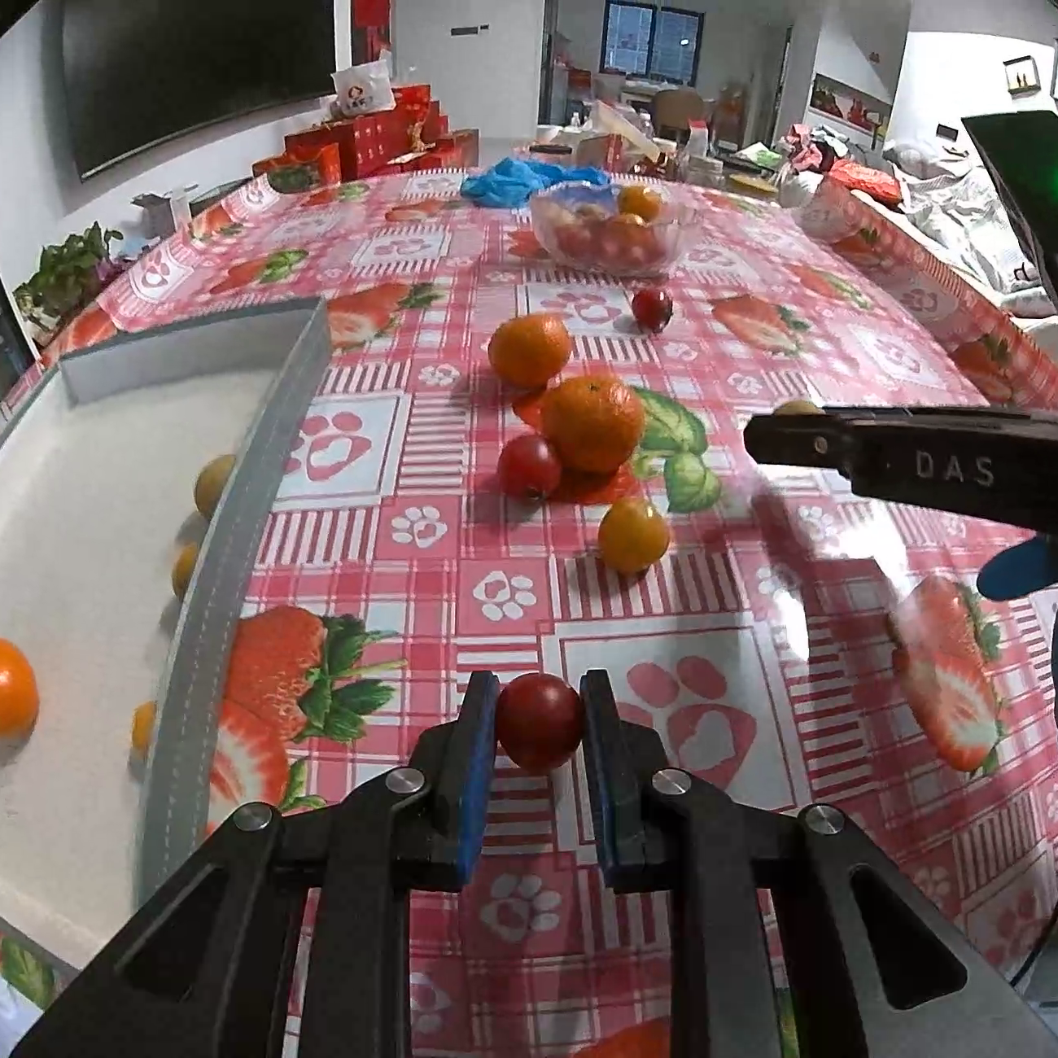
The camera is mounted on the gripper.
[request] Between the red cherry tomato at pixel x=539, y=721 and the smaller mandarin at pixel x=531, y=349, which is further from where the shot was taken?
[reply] the smaller mandarin
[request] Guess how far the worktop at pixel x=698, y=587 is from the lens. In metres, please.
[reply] 0.166 m
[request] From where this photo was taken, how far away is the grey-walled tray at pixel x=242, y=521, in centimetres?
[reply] 14.8 cm
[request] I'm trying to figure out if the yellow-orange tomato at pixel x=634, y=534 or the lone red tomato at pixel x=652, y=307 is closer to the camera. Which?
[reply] the yellow-orange tomato
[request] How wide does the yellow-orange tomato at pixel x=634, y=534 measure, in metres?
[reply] 0.024 m
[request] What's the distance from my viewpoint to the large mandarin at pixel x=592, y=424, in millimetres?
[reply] 173 mm
